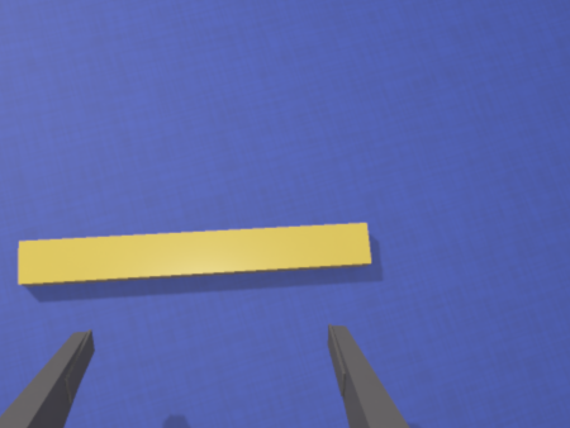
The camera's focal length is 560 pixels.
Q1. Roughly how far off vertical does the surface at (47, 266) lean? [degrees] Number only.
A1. 90

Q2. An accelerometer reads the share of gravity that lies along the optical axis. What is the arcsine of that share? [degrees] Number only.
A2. 73

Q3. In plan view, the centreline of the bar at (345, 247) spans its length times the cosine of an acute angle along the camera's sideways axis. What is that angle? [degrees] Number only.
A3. 5

